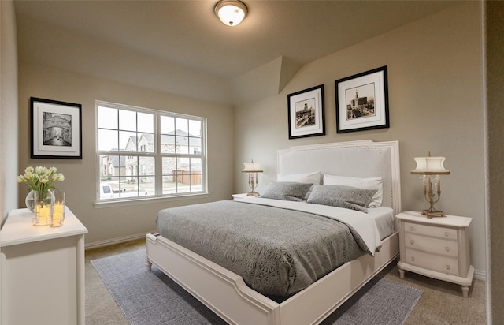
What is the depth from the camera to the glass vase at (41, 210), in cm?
155.7
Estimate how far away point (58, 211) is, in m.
1.560
